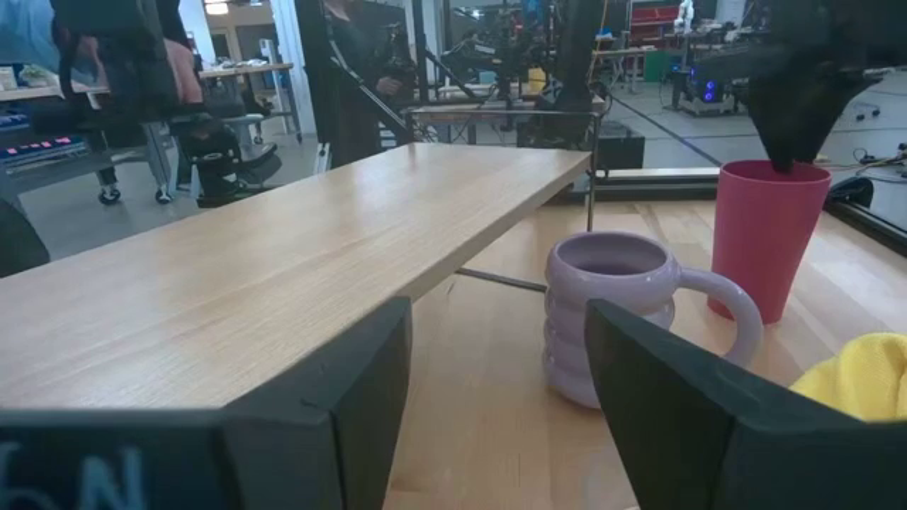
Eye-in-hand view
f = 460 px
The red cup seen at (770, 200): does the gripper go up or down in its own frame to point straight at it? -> Down.
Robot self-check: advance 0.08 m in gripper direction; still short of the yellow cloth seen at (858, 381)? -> Yes.
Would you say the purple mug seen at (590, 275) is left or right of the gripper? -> Right.
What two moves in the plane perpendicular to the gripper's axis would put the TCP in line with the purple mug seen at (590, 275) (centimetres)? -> 7.6 cm to the right, 5.7 cm down.
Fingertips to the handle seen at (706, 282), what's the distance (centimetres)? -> 24.0 cm.
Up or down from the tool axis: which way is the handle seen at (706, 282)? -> Down.
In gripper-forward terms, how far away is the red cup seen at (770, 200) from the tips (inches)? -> 10.1 in.
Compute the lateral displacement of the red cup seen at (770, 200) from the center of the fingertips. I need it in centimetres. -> 24.0 cm to the right.
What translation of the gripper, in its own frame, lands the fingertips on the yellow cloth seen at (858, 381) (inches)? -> 9.7 in to the right, 4.7 in down, 5.8 in forward.
